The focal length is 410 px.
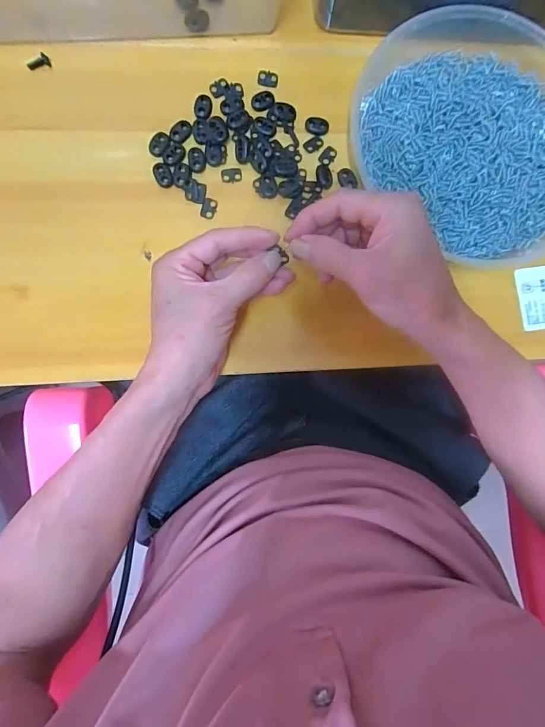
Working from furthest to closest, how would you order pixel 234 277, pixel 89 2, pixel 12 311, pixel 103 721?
pixel 89 2, pixel 12 311, pixel 234 277, pixel 103 721

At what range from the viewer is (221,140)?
358mm

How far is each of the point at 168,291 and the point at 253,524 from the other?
17.7 centimetres

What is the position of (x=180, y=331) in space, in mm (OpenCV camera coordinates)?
(-63, -22, 277)

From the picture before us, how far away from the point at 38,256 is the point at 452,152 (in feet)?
1.189

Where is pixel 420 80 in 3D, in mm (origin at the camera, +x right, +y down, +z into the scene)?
(137, -262, 377)

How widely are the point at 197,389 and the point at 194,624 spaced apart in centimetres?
15.0

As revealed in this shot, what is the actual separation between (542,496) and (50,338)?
41.8 centimetres

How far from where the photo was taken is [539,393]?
28.8 cm

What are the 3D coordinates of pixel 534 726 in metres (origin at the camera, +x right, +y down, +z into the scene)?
(0.113, 0.157, 0.176)

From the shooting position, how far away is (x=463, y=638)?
0.709 ft

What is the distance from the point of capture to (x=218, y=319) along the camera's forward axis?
279mm

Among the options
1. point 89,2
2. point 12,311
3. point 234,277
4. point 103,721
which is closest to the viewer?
point 103,721

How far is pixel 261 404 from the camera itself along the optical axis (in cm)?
40.5

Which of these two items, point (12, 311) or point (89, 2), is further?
point (89, 2)

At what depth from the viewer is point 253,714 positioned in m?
0.187

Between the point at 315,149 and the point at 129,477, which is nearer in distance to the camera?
the point at 129,477

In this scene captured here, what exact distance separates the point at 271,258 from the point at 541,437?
23.8 cm

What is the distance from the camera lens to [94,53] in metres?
0.363

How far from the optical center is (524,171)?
34.9cm

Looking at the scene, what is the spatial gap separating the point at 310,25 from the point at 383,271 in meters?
0.286

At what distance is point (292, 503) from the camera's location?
1.002 ft

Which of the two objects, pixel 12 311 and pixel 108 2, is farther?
pixel 108 2
